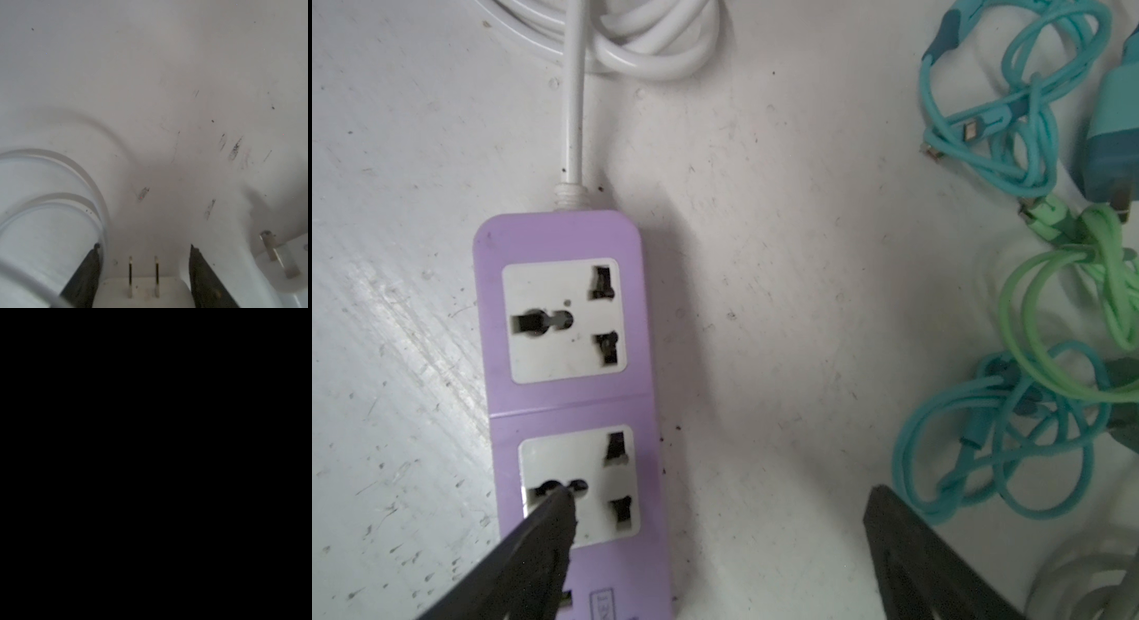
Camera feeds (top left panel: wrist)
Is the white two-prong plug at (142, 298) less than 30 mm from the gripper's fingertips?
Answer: yes
